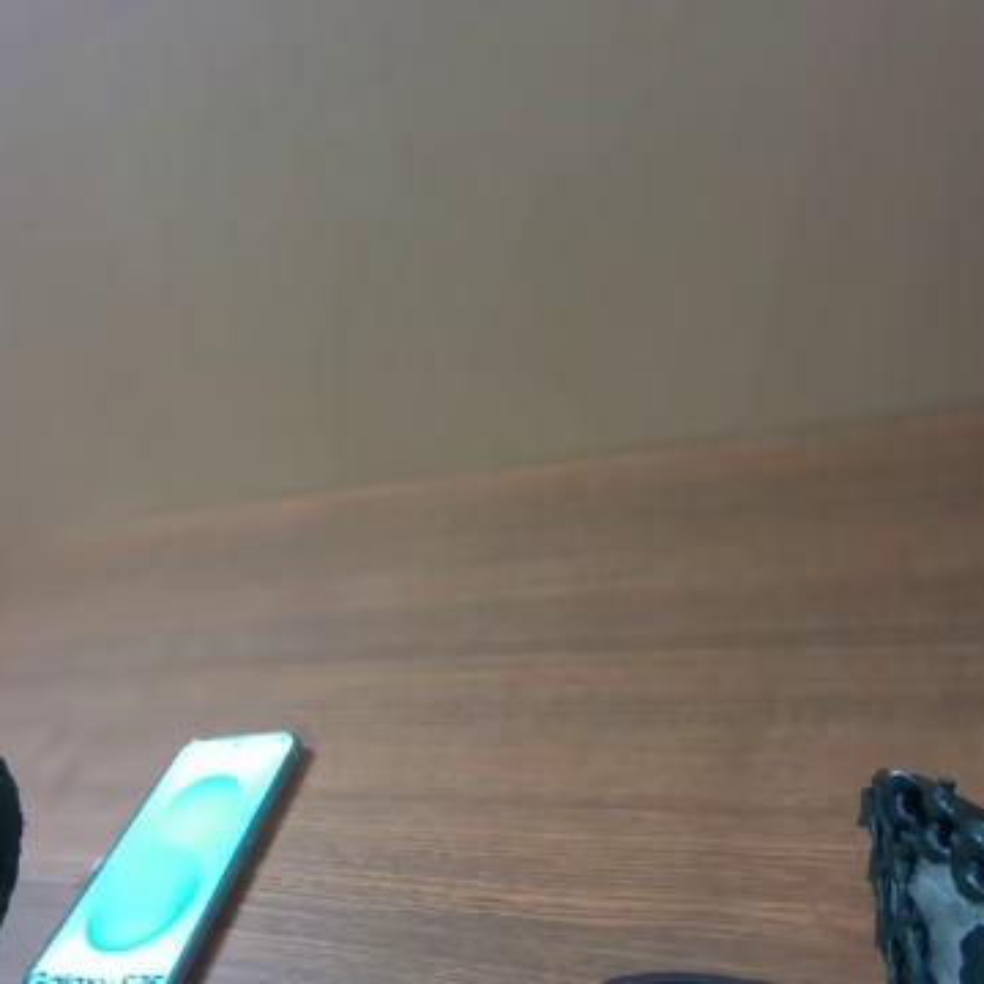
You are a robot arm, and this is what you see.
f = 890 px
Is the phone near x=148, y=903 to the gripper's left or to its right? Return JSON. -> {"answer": "left"}
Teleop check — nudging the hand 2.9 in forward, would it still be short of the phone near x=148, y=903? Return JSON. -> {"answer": true}
